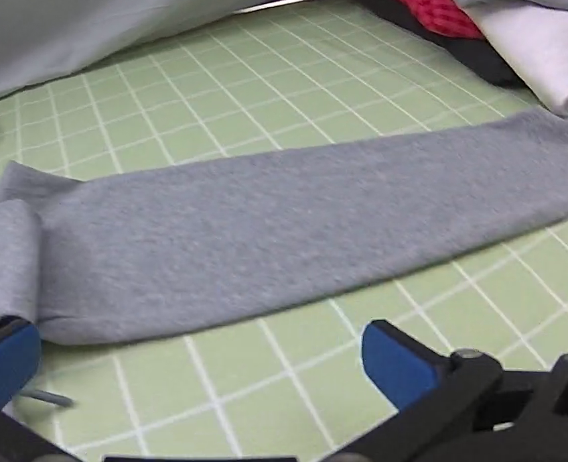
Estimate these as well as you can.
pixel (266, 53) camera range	49.4 cm
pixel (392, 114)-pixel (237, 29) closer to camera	Pixel (392, 114)
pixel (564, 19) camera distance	37.3 cm
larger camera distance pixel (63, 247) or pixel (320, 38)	Pixel (320, 38)
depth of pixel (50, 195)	32.7 cm
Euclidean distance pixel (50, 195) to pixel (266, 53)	27.3 cm
